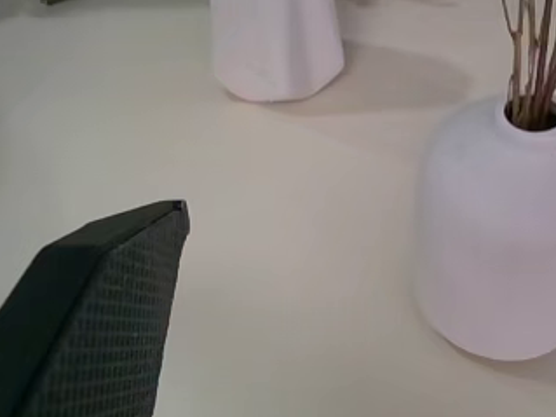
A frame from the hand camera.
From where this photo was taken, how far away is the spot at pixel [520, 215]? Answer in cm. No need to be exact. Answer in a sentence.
The camera is separated from the spot at pixel [520, 215] by 21 cm.
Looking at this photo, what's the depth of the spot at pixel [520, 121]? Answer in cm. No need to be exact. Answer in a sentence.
The spot at pixel [520, 121] is at a depth of 21 cm.
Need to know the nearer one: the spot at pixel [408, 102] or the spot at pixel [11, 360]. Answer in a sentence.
Of the spot at pixel [11, 360] and the spot at pixel [408, 102], the one nearer the lens is the spot at pixel [11, 360].
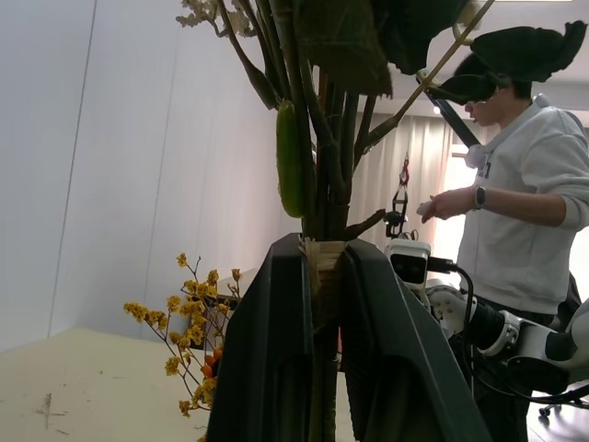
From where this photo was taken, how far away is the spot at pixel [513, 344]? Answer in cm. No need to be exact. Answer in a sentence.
The camera is separated from the spot at pixel [513, 344] by 43 cm.
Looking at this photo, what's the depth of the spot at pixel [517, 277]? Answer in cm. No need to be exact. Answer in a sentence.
The spot at pixel [517, 277] is at a depth of 104 cm.
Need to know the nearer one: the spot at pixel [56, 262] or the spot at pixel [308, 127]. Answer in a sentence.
Of the spot at pixel [308, 127] and the spot at pixel [56, 262], the one nearer the lens is the spot at pixel [308, 127].
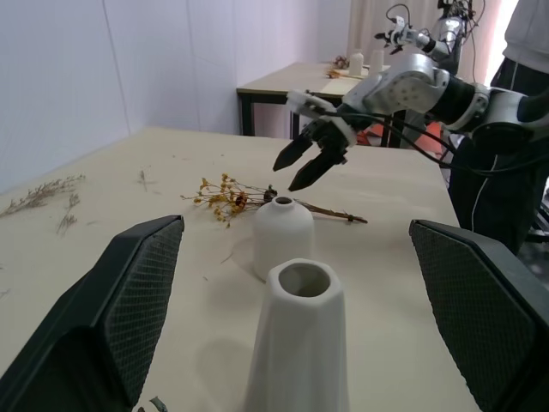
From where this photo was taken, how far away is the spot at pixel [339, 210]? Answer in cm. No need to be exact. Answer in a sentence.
The camera is separated from the spot at pixel [339, 210] by 55 cm.
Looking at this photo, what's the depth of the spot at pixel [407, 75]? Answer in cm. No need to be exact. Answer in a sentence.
The spot at pixel [407, 75] is at a depth of 41 cm.
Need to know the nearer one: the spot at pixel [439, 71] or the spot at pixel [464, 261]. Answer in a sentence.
Of the spot at pixel [464, 261] and the spot at pixel [439, 71], the one nearer the lens is the spot at pixel [464, 261].
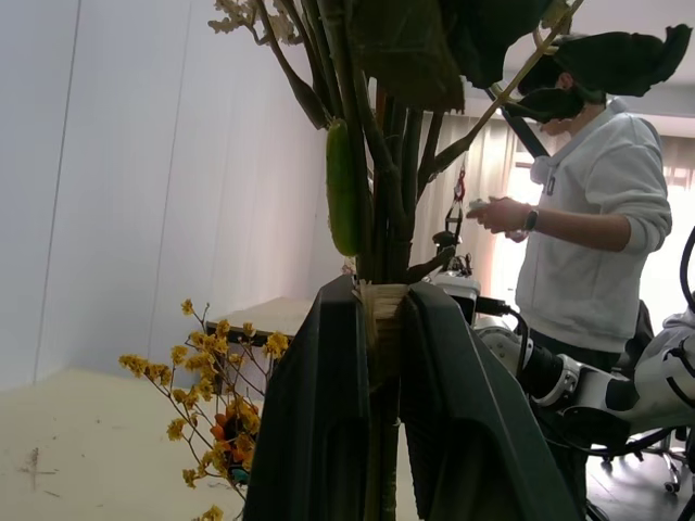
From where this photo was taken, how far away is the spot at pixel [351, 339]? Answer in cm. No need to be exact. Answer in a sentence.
The camera is separated from the spot at pixel [351, 339] by 7 cm.
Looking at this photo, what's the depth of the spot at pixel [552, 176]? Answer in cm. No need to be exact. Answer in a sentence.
The spot at pixel [552, 176] is at a depth of 125 cm.
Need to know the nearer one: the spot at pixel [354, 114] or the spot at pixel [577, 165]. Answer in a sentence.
Of the spot at pixel [577, 165] and the spot at pixel [354, 114], the one nearer the lens is the spot at pixel [354, 114].
